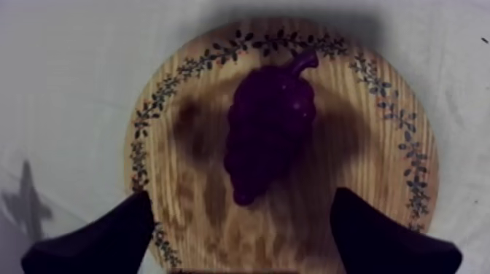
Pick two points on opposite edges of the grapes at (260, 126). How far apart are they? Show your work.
Physical span ≈ 6.3 cm
Edges: (228, 124), (311, 131)
Span in the image = √((311 − 228)² + (131 − 124)²) = 83 px
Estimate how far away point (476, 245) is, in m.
0.209
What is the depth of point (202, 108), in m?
0.255
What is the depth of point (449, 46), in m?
0.194
